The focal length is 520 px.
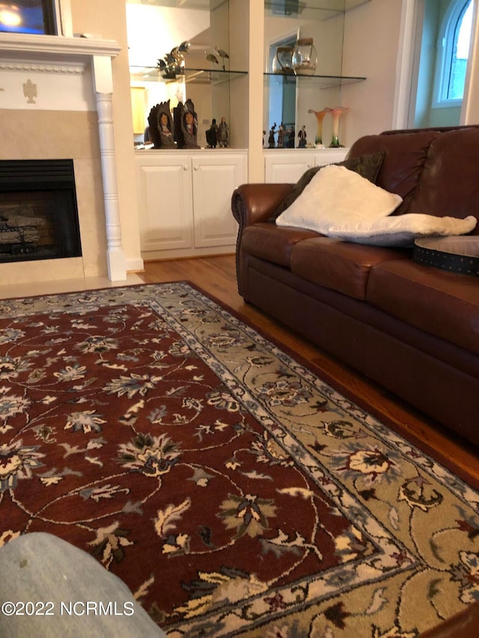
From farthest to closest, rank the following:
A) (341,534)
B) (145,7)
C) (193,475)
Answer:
(145,7), (193,475), (341,534)

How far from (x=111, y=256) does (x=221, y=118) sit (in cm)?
189

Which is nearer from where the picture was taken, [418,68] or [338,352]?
[338,352]

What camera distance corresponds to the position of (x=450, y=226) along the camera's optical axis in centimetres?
196

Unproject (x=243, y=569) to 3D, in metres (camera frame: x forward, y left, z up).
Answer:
(1.11, -0.01, -0.54)

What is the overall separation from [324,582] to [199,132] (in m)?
4.35

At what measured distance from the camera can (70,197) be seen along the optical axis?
366 cm

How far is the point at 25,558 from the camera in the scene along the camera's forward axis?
0.39 metres

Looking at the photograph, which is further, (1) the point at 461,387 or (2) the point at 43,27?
(2) the point at 43,27

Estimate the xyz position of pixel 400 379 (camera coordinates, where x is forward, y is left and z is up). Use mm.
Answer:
(1783, -555, -209)

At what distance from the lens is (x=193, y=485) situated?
1.39 metres

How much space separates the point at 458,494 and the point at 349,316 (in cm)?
86

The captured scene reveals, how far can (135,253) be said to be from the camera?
398cm

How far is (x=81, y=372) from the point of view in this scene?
2.10 metres

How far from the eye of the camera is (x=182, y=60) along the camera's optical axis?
14.4ft

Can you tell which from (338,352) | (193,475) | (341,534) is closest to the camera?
(341,534)

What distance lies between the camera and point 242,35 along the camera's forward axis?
4.29 m

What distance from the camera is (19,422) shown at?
1.72m

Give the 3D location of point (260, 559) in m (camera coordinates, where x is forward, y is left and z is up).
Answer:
(1.14, -0.05, -0.53)

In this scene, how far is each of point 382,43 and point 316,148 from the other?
1025 millimetres

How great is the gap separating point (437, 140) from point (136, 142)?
2.88m

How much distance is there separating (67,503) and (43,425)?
0.44 m

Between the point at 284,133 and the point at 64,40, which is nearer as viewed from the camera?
the point at 64,40
